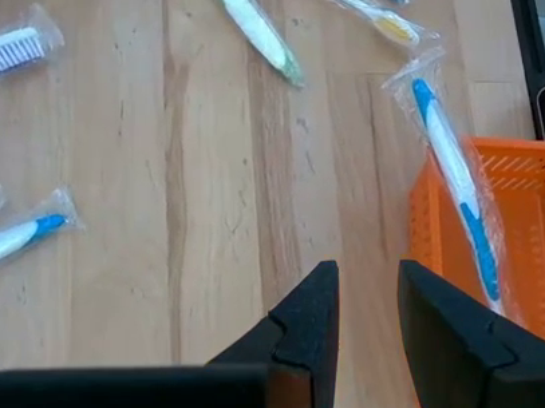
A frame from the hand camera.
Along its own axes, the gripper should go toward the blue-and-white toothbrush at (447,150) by 4 cm to the right and 1 cm up.
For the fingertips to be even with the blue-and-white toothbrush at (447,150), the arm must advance 9 cm.
